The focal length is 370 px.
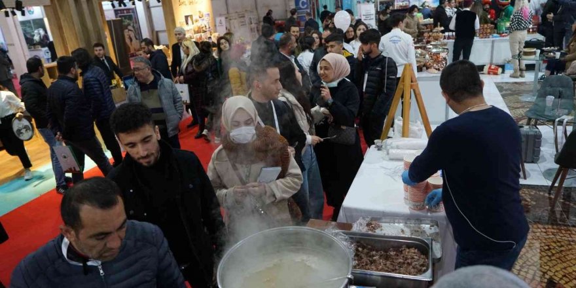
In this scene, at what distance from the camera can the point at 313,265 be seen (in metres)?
1.50

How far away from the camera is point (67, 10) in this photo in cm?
809

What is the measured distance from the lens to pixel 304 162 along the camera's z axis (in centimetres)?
303

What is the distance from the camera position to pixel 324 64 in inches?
131

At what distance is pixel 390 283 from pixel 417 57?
593 cm

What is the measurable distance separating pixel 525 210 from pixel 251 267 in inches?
124

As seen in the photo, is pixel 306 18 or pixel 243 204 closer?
pixel 243 204

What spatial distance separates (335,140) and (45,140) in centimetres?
410

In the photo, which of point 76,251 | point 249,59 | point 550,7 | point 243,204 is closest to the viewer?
point 76,251

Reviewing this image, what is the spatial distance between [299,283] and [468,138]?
37.9 inches

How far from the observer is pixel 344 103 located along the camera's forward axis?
11.0ft

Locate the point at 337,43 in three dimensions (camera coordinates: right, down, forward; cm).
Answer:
(60, -121, 445)

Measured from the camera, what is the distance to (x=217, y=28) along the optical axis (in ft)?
30.4

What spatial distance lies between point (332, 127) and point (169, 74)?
4.61 meters

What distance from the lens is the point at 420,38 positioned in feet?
35.3

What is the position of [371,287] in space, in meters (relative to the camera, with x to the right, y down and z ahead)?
(0.37, 0.63, 1.62)

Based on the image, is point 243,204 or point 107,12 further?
point 107,12

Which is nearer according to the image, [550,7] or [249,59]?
[249,59]

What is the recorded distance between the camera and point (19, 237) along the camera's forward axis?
13.1ft

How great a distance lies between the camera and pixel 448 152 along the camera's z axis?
169 centimetres

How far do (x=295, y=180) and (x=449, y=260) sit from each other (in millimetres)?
1096

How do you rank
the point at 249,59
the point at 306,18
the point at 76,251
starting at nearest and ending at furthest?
the point at 76,251, the point at 249,59, the point at 306,18

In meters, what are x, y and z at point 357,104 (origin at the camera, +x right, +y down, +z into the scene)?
(0.63, -0.36, 3.34)
